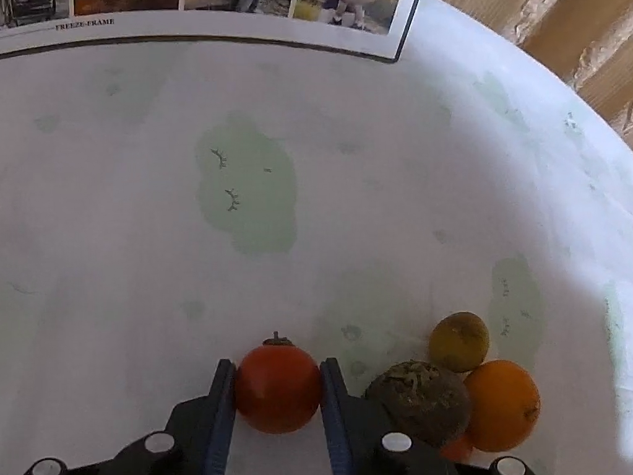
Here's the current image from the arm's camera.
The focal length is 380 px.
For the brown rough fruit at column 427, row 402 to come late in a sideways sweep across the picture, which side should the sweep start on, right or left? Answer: left
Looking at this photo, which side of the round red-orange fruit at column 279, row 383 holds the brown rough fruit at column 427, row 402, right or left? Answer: right
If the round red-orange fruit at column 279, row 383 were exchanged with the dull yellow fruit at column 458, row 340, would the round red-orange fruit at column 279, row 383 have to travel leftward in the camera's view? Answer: no
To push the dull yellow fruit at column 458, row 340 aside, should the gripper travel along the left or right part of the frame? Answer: right
